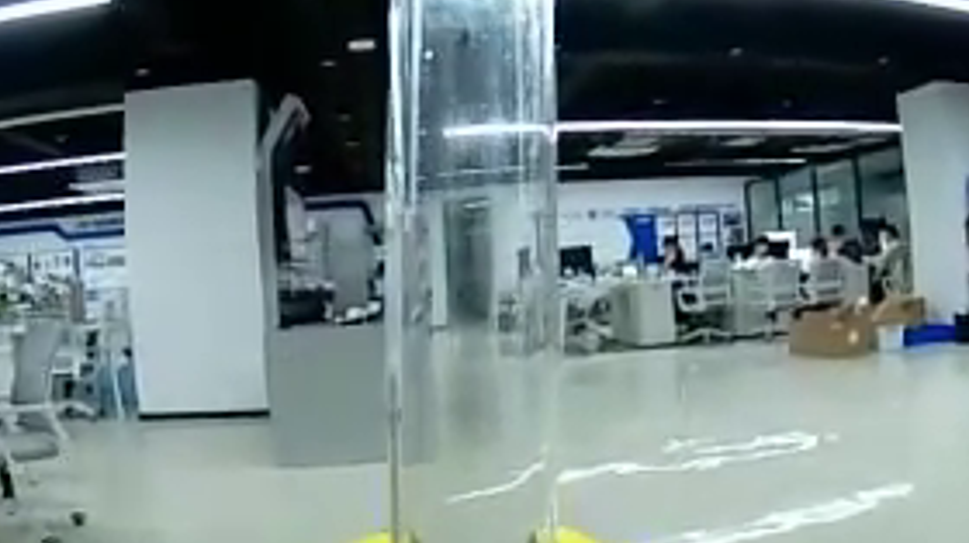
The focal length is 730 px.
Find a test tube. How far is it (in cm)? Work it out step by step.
Pixel: (475, 313)
Opposite edges: (392, 468), (551, 468)
Size in the image = 551 − 392 = 159 px
Physical size ≈ 2.3 cm
Depth = focal length × physical size ÷ size in the image = 730 × 2.3 ÷ 159 = 10.6 cm
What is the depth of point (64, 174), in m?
5.432
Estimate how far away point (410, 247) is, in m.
0.100
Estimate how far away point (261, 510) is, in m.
2.936
